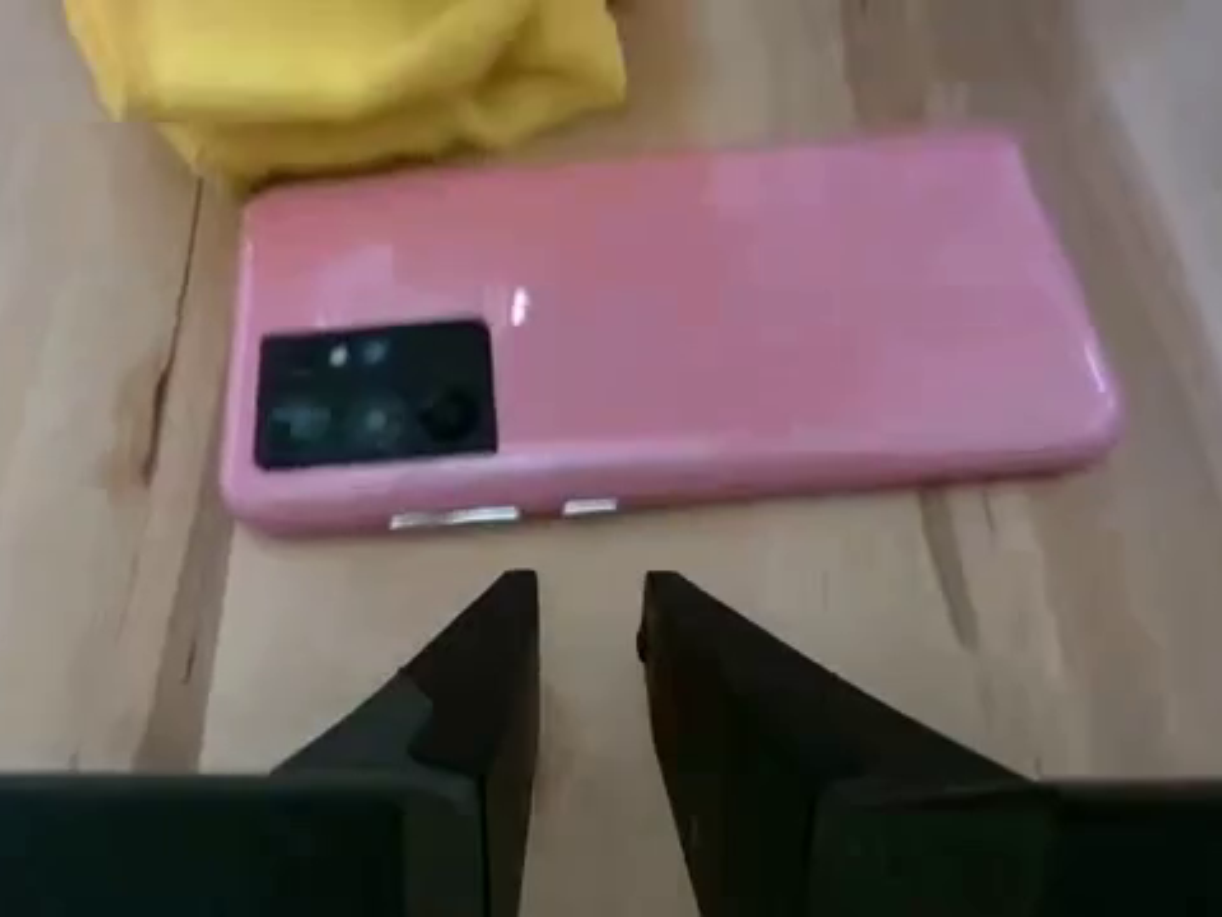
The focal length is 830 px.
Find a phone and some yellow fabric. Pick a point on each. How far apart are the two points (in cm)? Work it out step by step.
Phone: at (584, 340), depth ≈ 15.4 cm
Yellow fabric: at (296, 87), depth ≈ 14.9 cm
Offset across the image ≈ 6.9 cm
Depth offset = 15.4 − 14.9 = 0.5 cm
Straight-line distance = √(offset across the image² + depth offset²) = √(6.9² + 0.5²) = 6.9 cm
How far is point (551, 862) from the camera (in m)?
0.120
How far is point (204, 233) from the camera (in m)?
0.173
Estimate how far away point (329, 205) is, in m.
0.160
